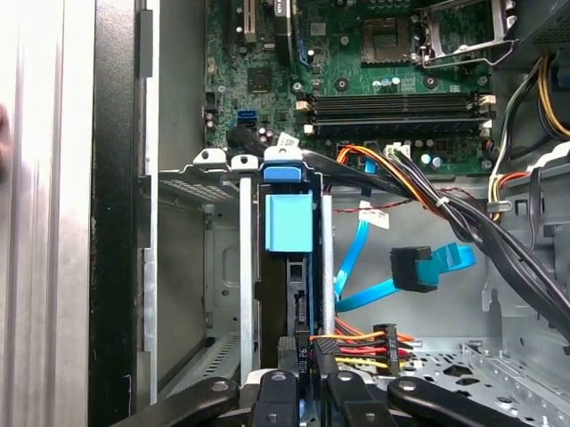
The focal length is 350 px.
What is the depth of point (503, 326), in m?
0.284
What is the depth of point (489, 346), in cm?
29.5
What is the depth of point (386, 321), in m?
0.307
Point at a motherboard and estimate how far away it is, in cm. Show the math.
Pixel: (331, 73)
Opposite edges: (204, 84), (490, 88)
Span in pixels = √((490 − 204)² + (88 − 84)²) = 286 px
Physical span ≈ 24.4 cm
Depth = focal length × physical span / span in pixels = 350 × 24.4 / 286 = 29.9 cm
